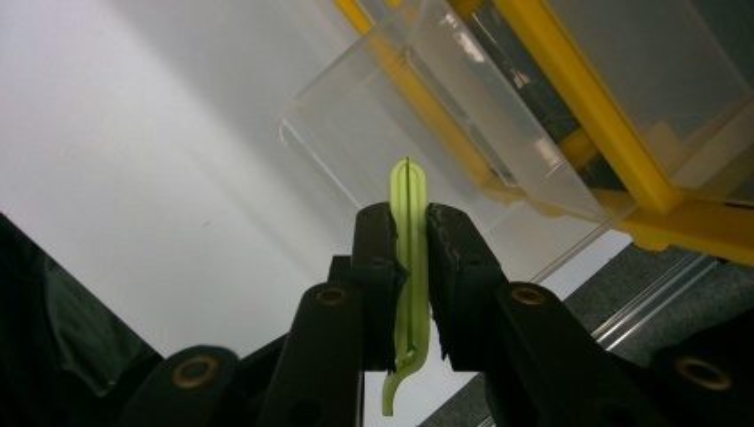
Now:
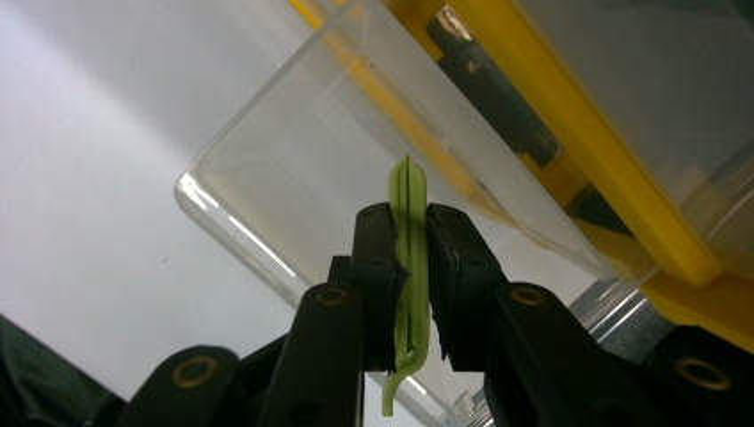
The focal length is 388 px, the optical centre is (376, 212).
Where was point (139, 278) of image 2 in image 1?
[181, 239]
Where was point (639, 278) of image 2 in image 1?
[620, 215]
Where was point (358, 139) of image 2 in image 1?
[386, 127]
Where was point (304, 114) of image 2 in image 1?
[341, 102]
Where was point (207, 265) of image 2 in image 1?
[243, 232]
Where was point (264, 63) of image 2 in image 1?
[309, 55]
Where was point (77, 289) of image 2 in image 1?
[125, 245]
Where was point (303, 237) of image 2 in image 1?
[331, 212]
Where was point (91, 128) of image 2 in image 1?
[153, 102]
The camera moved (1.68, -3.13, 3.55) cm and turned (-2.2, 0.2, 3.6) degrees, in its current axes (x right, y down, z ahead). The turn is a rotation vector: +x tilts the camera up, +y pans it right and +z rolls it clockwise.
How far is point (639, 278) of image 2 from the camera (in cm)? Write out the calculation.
Match in image 1: (620, 215)
Lens distortion: small
Corrected for the turn = (620, 215) rotated by (2.2, -0.2, -3.6) degrees = (618, 185)
Parallax in y = 185 − 278 = -93 px
Pixels from centre = 185 − 212 = -27 px
Depth = (focal length × move down − pixels from centre × move ahead) ÷ parallax = (388 × (-3.13) − (-27) × 3.55) ÷ (-93) = (-1214.44 − (-95.85)) ÷ (-93) = -1118.59 ÷ (-93) = 12.0 cm
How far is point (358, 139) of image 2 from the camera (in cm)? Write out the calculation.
Match in image 1: (386, 127)
Lens distortion: small
Corrected for the turn = (386, 127) rotated by (2.2, -0.2, -3.6) degrees = (379, 111)
Parallax in y = 111 − 139 = -28 px
Pixels from centre = 111 − 212 = -101 px
Depth = (focal length × move down − pixels from centre × move ahead) ÷ parallax = (388 × (-3.13) − (-101) × 3.55) ÷ (-28) = (-1214.44 − (-358.55)) ÷ (-28) = -855.89 ÷ (-28) = 30.6 cm
